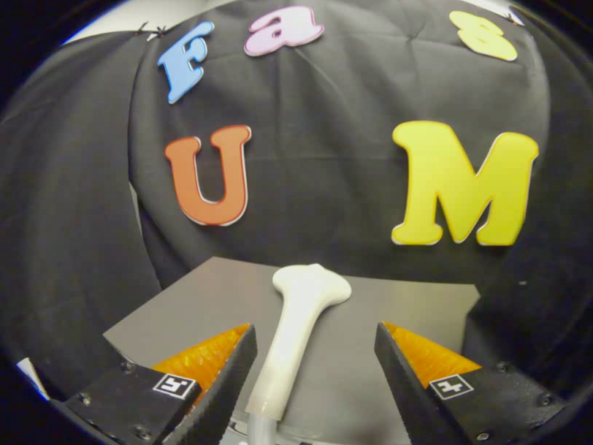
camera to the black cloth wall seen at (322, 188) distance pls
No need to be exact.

around 50 cm

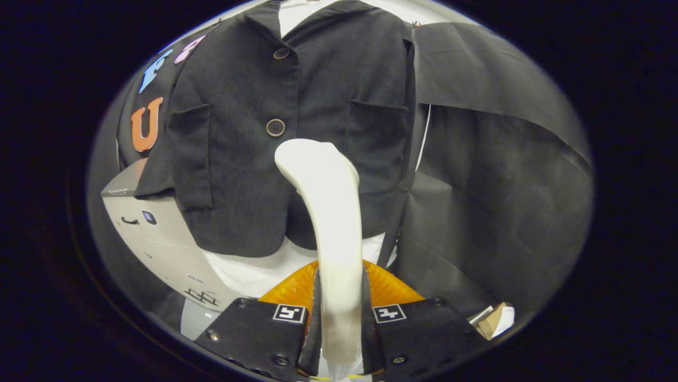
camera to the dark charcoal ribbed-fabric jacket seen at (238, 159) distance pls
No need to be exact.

around 17 cm

